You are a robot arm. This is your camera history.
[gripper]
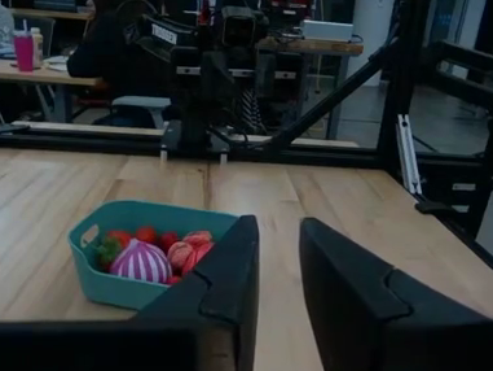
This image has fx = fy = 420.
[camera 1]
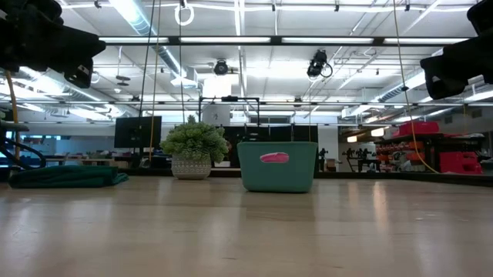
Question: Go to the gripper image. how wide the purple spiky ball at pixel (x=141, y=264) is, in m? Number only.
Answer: 0.05

